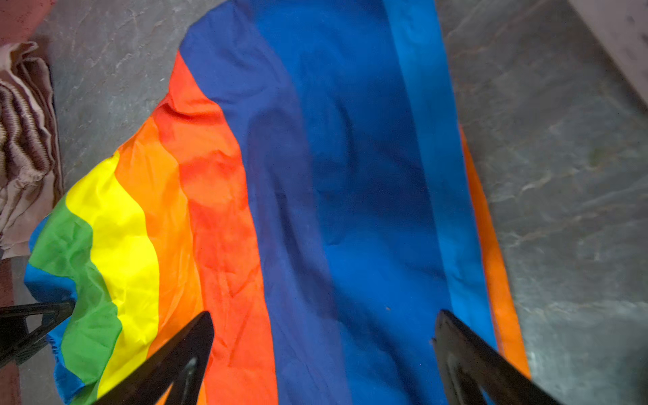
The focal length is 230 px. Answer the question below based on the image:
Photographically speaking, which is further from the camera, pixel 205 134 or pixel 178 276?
pixel 178 276

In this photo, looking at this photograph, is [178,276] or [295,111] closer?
[295,111]

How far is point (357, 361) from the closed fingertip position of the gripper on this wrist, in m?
0.09

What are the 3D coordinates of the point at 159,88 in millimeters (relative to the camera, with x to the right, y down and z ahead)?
(-177, -112, 251)

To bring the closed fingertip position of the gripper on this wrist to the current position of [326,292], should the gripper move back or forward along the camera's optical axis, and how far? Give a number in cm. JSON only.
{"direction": "forward", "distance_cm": 7.0}

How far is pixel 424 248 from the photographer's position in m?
0.14

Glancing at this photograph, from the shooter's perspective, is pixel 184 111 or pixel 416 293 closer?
pixel 416 293

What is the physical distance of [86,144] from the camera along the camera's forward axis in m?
0.33

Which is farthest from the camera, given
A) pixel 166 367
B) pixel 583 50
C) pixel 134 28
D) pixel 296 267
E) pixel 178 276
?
pixel 134 28

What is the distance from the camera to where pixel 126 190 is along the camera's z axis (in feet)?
0.71

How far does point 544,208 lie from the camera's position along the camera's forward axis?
0.377 feet

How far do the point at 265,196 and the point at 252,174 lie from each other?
0.065 feet

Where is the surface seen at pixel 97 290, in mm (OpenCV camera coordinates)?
(-235, 92, 240)

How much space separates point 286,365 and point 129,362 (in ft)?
0.60

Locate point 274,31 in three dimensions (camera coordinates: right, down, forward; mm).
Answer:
(-30, -103, 151)

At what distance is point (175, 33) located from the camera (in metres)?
0.24

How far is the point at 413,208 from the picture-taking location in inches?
5.48

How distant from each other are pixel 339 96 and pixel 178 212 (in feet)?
0.58

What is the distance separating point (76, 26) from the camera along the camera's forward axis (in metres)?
0.34

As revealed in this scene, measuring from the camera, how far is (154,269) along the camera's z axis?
0.23 meters

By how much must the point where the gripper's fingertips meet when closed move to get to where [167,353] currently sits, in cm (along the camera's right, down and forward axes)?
(-4.6, -0.5, -2.4)

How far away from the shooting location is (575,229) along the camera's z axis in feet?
0.36

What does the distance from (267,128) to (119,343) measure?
10.50 inches

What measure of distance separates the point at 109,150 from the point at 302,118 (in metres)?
0.30

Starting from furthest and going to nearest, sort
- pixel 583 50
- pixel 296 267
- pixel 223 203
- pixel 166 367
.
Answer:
pixel 223 203, pixel 296 267, pixel 583 50, pixel 166 367

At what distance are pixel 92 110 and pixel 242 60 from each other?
1.017 feet

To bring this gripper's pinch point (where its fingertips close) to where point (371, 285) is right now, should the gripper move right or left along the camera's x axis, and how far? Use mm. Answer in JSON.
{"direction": "right", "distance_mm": 35}
